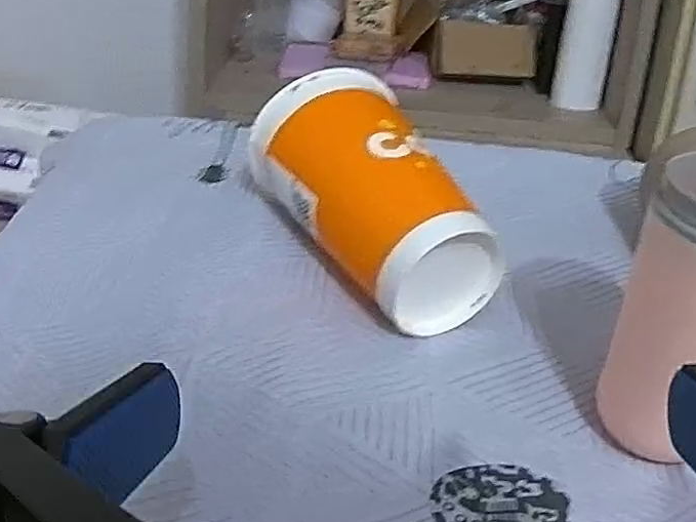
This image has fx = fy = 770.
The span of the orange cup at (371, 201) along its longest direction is 15.4 cm.
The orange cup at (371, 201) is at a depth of 34.3 cm.
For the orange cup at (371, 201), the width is 6.9 cm.
